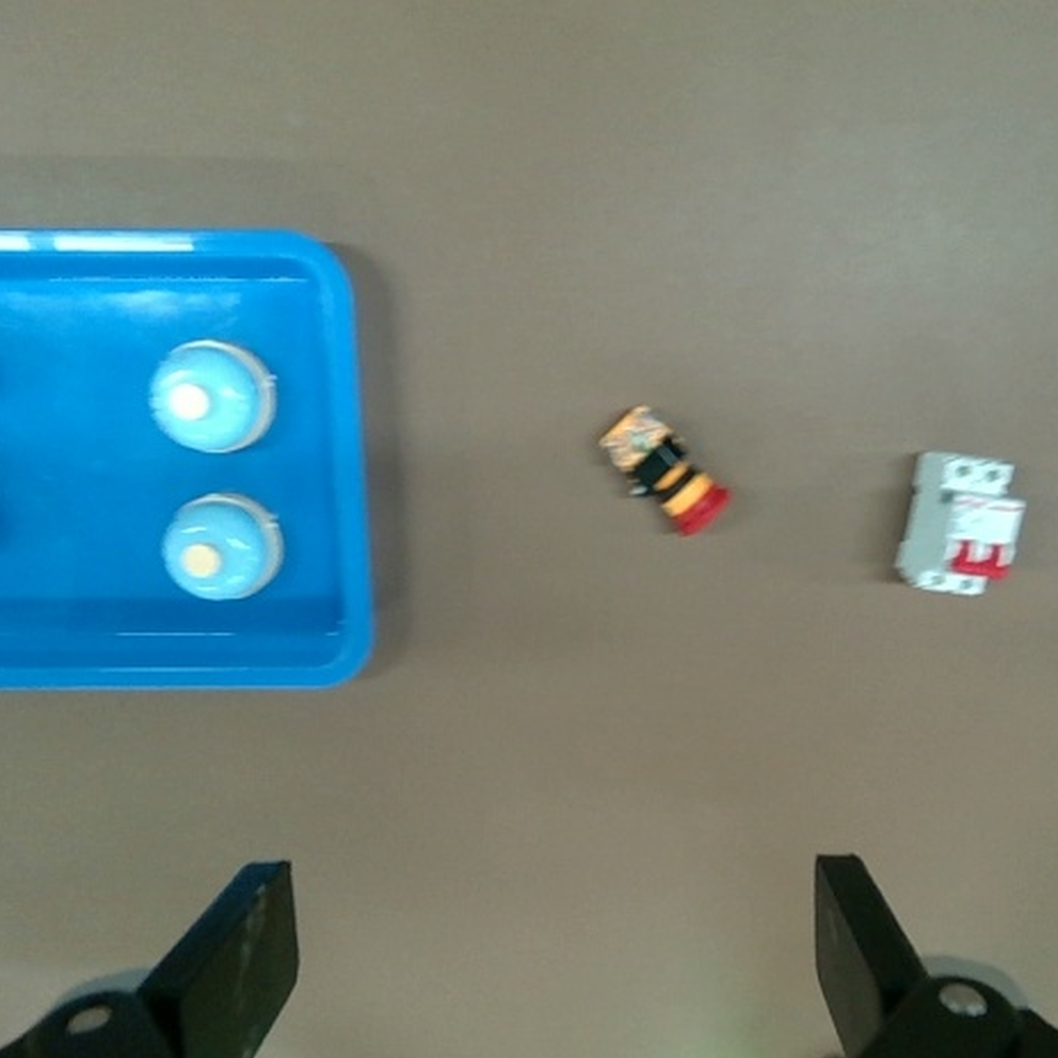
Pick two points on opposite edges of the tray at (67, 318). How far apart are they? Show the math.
Actual size ≈ 26.4 cm
Opposite edges: (125, 231), (125, 686)
Size in pixels = 686 - 231 = 455 px
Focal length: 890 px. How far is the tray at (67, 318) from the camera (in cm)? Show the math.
Distance = focal length · actual size / size in pixels = 890 · 26.4 / 455 = 51.6 cm
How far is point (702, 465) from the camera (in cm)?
53.4
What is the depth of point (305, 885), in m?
0.602
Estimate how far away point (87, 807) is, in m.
0.588
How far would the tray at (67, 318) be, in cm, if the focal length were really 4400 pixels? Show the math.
Distance = focal length · actual size / size in pixels = 4400 · 26.4 / 455 = 255.3 cm
